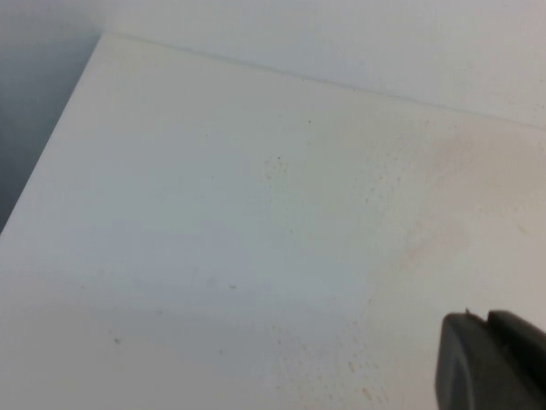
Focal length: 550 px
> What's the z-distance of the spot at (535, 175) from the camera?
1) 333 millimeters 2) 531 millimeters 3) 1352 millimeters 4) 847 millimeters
2
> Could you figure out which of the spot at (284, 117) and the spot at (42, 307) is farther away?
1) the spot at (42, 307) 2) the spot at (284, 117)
2
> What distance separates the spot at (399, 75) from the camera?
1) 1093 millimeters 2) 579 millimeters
2
